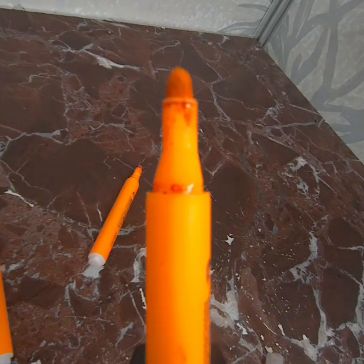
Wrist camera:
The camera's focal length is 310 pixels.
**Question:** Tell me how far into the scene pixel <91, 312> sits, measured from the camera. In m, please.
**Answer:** approx. 0.250 m

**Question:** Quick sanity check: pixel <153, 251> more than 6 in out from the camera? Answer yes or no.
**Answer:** no

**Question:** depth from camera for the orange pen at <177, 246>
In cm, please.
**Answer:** approx. 6.4 cm

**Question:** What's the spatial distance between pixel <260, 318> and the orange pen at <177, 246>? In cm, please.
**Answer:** approx. 28.6 cm

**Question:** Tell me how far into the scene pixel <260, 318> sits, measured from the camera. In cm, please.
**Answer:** approx. 31.2 cm

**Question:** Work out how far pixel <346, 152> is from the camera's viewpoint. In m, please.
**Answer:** approx. 0.605 m

